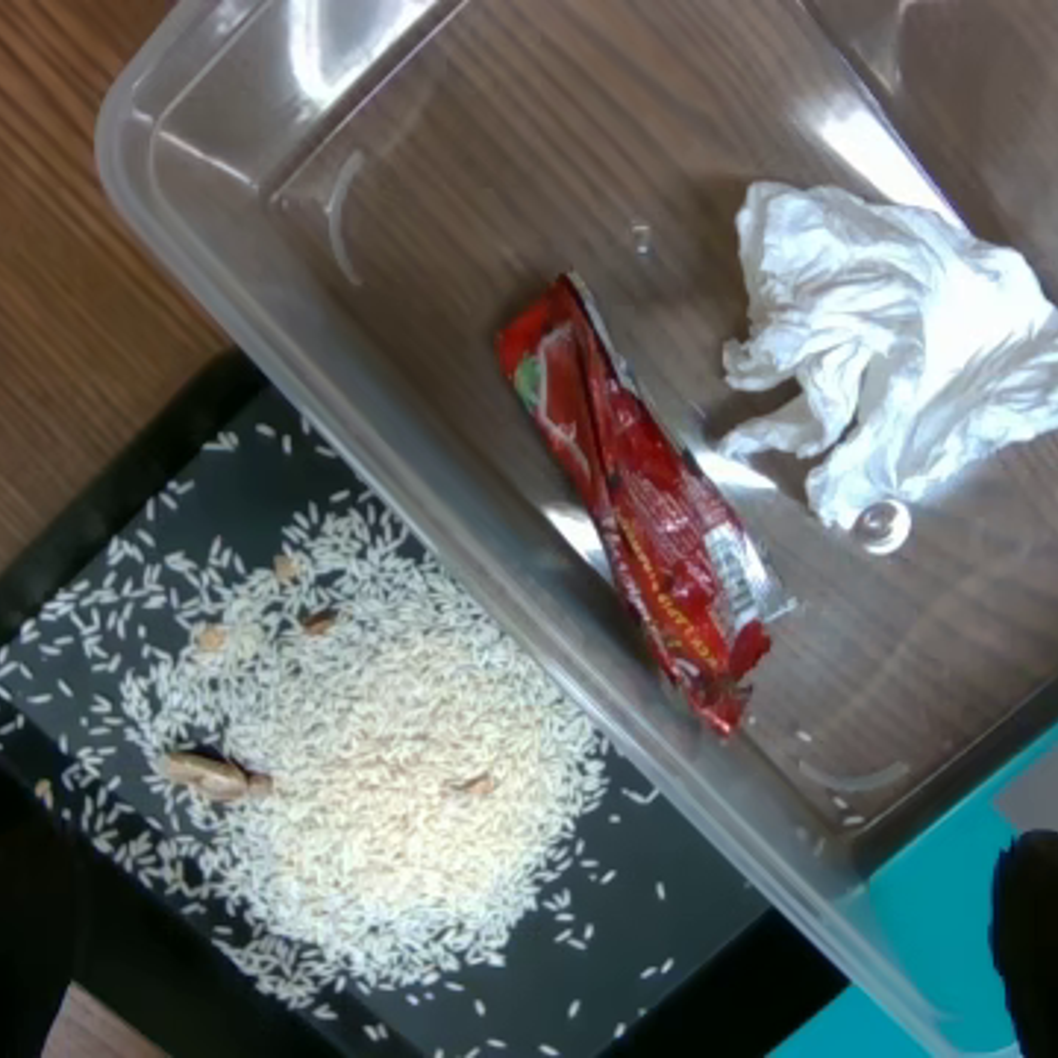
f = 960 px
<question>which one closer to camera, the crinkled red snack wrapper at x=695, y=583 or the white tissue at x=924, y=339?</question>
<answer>white tissue</answer>
